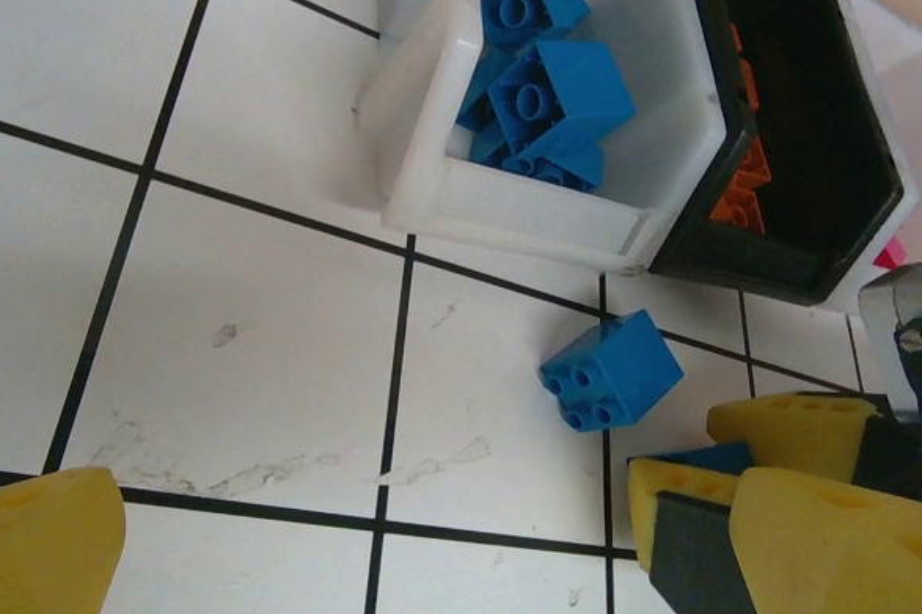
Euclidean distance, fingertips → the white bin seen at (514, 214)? 14.8 centimeters
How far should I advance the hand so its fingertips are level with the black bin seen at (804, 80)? 26.9 centimeters
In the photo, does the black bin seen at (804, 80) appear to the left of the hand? no
